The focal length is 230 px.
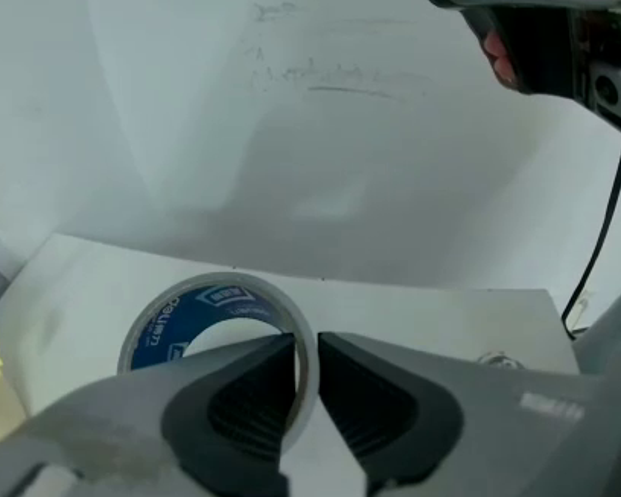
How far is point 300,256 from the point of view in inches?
20.71

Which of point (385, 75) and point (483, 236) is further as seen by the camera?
point (483, 236)

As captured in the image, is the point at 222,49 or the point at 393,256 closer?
the point at 222,49

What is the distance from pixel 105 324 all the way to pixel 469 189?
20.45 inches

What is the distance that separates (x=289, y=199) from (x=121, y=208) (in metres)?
0.320

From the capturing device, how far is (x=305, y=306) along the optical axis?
17.9cm

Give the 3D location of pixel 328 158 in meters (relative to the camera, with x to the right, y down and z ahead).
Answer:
(0.028, -0.138, 0.336)

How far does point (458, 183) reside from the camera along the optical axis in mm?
343

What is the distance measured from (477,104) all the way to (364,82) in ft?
0.546

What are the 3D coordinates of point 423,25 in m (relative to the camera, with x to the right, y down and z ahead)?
(0.142, -0.257, 0.180)

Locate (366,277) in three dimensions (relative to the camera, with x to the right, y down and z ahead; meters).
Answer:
(0.137, 0.073, 0.566)

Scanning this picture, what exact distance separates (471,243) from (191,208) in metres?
0.607

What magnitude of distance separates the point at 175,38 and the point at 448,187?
18.89 inches

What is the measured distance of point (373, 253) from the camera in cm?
49.5

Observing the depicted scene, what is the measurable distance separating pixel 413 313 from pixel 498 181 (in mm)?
335

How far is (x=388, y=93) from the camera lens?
9.92 inches

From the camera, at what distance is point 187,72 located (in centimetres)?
23.8

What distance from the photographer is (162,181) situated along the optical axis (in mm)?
397

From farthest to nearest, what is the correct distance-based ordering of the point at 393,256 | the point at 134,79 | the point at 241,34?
the point at 393,256 > the point at 134,79 > the point at 241,34

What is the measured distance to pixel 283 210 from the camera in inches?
16.71

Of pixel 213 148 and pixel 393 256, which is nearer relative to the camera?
pixel 213 148

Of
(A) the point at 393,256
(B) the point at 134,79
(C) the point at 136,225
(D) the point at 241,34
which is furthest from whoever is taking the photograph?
(A) the point at 393,256

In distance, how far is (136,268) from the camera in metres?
0.194
